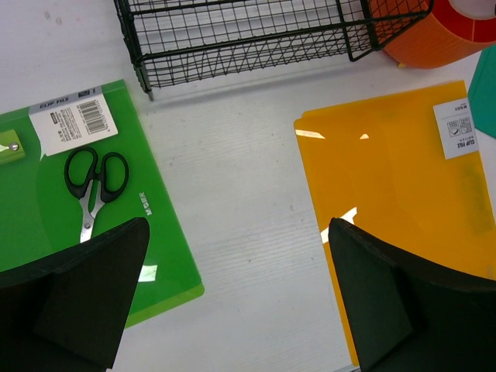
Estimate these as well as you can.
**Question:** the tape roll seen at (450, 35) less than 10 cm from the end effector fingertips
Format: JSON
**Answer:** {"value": false}

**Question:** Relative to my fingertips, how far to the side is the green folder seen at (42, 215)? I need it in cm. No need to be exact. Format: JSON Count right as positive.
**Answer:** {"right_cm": -20}

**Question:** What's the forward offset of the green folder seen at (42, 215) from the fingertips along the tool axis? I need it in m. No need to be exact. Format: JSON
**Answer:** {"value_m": 0.09}

